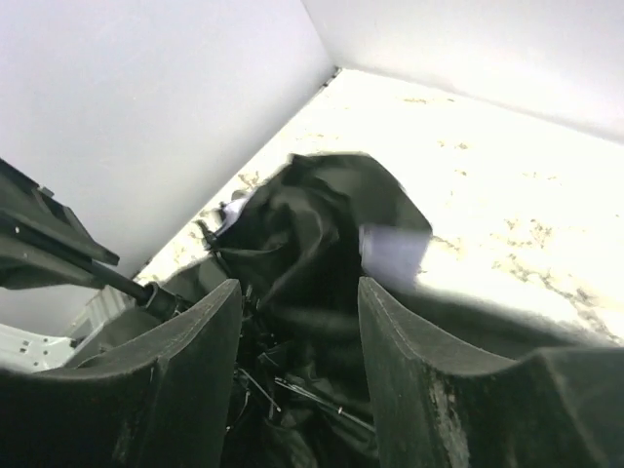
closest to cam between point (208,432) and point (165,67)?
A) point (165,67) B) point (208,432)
B
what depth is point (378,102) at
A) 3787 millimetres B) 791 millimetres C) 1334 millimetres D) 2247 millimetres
B
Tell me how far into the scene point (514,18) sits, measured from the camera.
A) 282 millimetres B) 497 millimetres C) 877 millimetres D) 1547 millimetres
B
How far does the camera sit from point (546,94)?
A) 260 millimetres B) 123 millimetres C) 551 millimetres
C
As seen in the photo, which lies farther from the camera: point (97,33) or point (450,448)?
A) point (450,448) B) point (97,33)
B
